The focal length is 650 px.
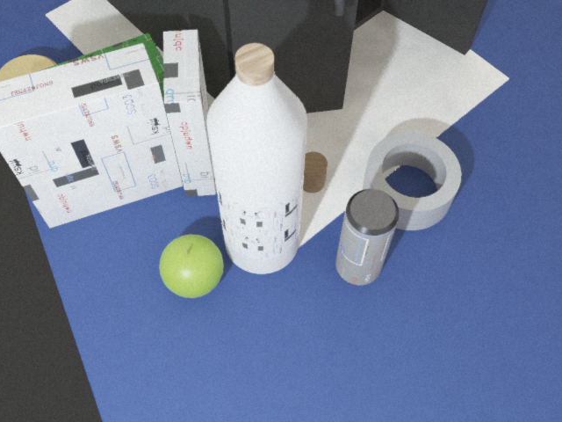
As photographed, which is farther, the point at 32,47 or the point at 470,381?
the point at 32,47

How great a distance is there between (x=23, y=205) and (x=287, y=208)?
47.13 inches

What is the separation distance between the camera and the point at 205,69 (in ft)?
2.749

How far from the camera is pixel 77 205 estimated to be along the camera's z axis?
0.763m

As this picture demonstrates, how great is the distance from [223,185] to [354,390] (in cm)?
26.3

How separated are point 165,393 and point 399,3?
24.18 inches

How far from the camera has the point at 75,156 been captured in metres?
0.689

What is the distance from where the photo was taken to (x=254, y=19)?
2.308 feet

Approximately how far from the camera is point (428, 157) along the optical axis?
0.795 meters

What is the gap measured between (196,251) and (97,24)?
0.433 metres

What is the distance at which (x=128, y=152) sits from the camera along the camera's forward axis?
0.716 metres

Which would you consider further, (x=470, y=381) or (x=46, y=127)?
(x=470, y=381)

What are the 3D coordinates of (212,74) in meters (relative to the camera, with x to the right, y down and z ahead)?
(-0.087, -0.174, 0.829)

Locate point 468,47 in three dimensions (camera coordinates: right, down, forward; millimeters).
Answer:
(260, -227, 902)

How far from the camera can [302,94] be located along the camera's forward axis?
32.52 inches

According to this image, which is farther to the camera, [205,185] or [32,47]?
[32,47]

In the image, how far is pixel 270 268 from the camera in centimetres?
74.2
